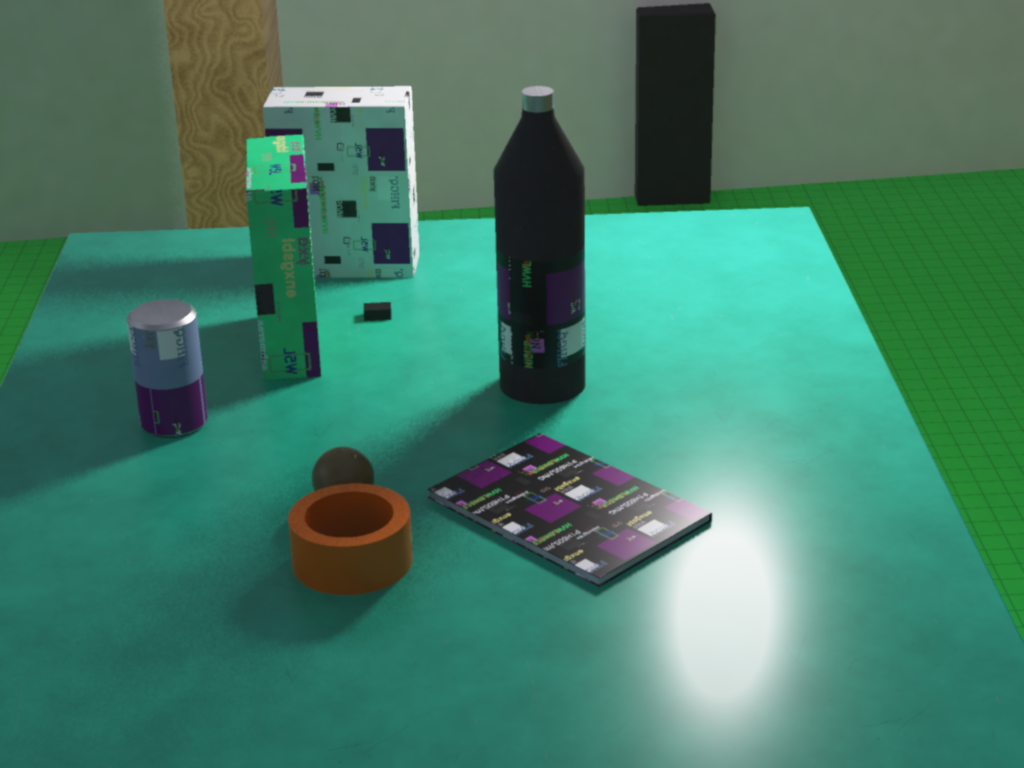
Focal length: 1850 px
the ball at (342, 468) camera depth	1.64 m
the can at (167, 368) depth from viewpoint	1.77 m
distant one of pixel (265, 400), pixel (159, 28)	Pixel (159, 28)
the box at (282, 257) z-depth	1.85 m
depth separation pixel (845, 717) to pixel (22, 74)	2.94 m
